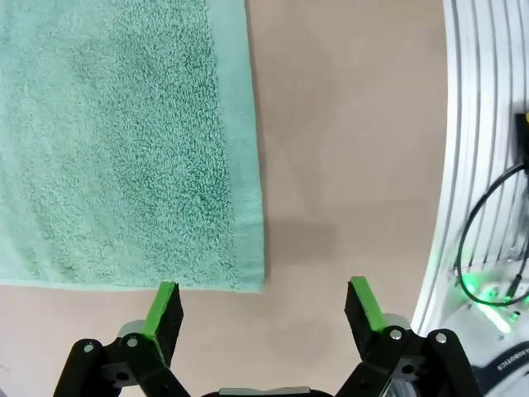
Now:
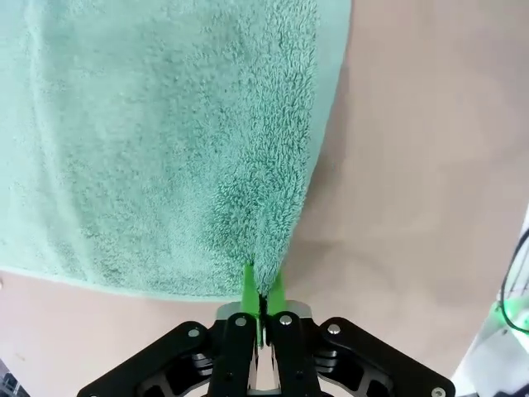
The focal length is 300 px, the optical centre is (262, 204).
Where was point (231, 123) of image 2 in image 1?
[147, 131]
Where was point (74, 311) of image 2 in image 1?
[42, 311]
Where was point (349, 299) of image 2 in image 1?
[268, 279]
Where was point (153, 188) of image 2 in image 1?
[90, 193]
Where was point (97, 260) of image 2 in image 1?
[55, 259]
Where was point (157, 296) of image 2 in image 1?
[106, 288]
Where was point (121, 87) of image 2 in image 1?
[60, 110]
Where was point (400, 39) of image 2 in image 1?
[279, 42]
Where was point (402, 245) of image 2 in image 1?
[306, 225]
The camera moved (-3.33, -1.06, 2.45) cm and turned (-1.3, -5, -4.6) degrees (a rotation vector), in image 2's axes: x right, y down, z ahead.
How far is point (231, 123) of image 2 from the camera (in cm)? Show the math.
In image 1: (147, 131)
Lens distortion: too large to triangulate
Depth ≈ 13.0 cm
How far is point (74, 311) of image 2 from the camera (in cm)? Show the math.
In image 1: (42, 311)
Lens distortion: too large to triangulate
Depth ≈ 19.8 cm
